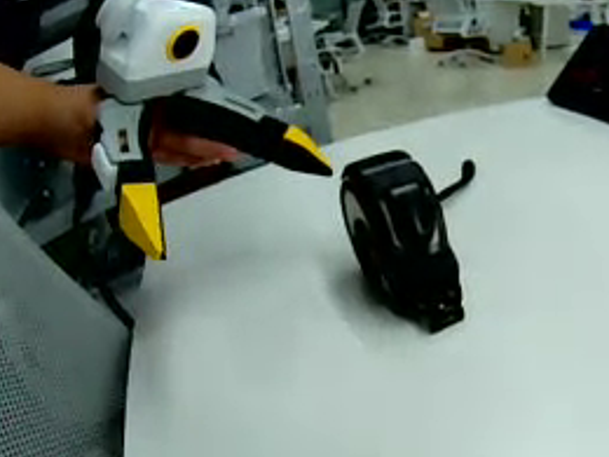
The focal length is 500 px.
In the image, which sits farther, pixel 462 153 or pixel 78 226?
pixel 78 226

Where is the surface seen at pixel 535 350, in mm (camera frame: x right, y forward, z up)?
(119, 232, -63)

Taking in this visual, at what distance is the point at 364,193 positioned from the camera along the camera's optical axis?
0.283 meters

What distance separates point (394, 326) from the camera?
282 millimetres

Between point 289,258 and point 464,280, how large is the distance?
14.2 centimetres

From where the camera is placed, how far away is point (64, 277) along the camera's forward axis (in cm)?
35.5

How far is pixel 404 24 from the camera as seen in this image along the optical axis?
5233 millimetres

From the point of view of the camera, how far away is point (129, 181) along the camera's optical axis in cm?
28.1

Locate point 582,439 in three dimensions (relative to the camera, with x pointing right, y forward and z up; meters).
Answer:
(0.117, 0.175, -0.091)

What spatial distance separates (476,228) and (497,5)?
4.270 meters

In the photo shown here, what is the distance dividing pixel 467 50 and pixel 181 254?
14.257ft

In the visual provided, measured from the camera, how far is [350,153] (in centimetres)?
58.8

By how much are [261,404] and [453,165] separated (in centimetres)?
31.7

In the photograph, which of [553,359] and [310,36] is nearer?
[553,359]

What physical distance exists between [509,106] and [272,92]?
893mm

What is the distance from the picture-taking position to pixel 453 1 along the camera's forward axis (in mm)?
4431

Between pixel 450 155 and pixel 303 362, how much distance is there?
1.008 feet

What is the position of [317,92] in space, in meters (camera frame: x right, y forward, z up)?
(0.016, 1.142, 0.317)

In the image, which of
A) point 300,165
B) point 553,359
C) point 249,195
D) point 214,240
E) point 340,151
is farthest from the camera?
point 340,151

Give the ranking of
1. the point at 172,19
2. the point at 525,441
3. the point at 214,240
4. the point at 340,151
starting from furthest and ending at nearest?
the point at 340,151
the point at 214,240
the point at 172,19
the point at 525,441

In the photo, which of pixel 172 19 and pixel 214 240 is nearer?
pixel 172 19

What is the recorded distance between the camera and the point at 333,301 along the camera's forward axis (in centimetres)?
32.2

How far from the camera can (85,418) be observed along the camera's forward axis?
0.934 feet
